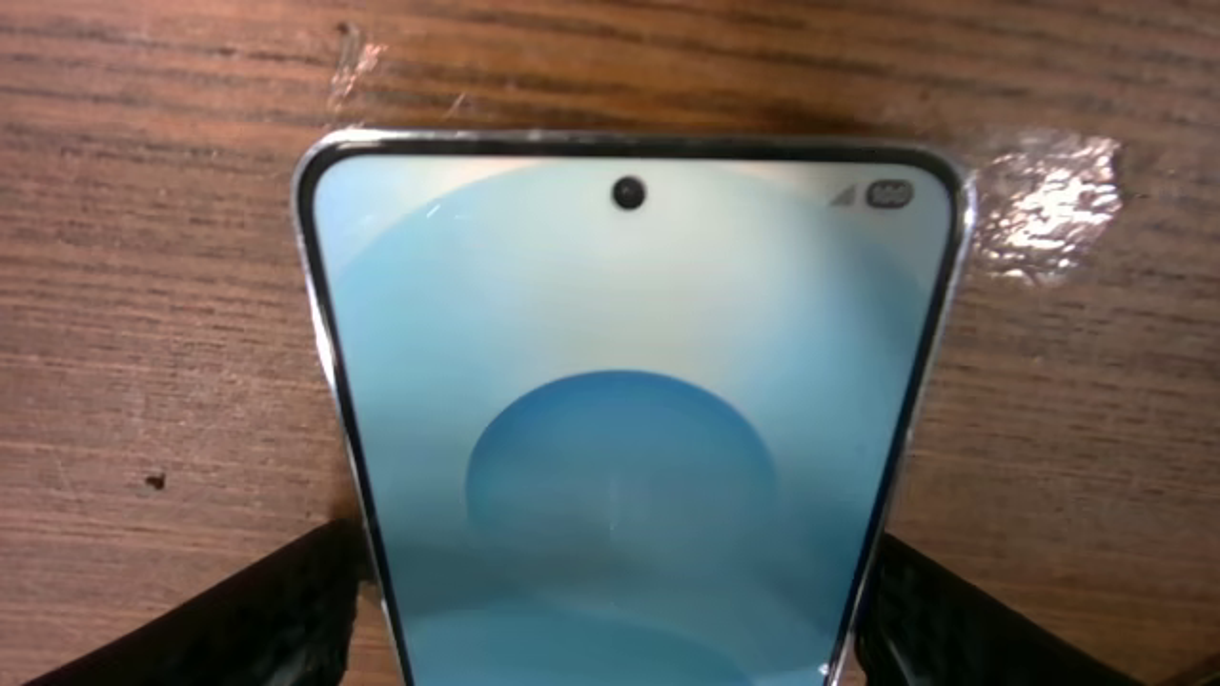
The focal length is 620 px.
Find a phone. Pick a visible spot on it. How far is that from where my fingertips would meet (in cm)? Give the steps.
Where the fingertips would meet: at (604, 563), depth ≈ 9.5 cm
Phone: at (630, 313), depth ≈ 7.0 cm
Ahead = object depth - fingertip depth = 7.0 - 9.5 = -2.5 cm
Right of the fingertips ≈ 0.3 cm
Down from the fingertips ≈ -3.7 cm
Distance = sqrt(ahead^2 + right^2 + down^2) = sqrt((-2.5)^2 + 0.3^2 + (-3.7)^2) = 4.5 cm
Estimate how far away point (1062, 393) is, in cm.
8.5
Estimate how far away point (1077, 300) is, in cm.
7.8
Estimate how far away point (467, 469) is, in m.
0.080
